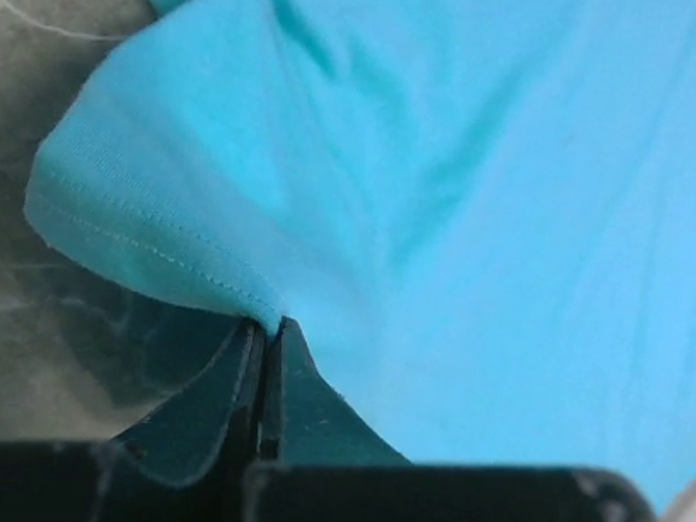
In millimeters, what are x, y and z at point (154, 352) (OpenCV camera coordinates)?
(-66, 31, 223)

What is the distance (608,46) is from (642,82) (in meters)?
0.047

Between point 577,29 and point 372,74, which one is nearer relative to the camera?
point 372,74

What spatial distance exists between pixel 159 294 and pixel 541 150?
0.790ft

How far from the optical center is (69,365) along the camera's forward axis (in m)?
0.204

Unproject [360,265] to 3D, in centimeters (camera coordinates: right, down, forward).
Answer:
(0.5, 0.2, 26.7)

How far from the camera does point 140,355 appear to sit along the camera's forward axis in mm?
220

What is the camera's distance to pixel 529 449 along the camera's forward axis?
42.5 centimetres

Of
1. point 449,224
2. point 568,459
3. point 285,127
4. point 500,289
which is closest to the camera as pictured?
point 285,127

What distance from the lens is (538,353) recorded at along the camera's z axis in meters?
0.396

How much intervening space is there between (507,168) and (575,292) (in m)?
0.121

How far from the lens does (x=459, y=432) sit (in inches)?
14.25

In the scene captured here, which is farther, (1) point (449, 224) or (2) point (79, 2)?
(1) point (449, 224)

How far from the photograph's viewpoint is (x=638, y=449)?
56.0cm

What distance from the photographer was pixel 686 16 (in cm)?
39.7

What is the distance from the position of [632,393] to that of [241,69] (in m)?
0.430

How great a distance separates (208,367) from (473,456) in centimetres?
30.0

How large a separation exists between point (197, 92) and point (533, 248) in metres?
0.228

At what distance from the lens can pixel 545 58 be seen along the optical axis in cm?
31.7

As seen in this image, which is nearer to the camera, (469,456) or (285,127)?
(285,127)

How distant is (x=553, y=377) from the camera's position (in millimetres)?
418

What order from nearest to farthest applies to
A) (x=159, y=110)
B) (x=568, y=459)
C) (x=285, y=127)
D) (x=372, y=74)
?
1. (x=159, y=110)
2. (x=285, y=127)
3. (x=372, y=74)
4. (x=568, y=459)

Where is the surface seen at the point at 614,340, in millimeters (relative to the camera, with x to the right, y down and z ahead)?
(180, 53, 465)
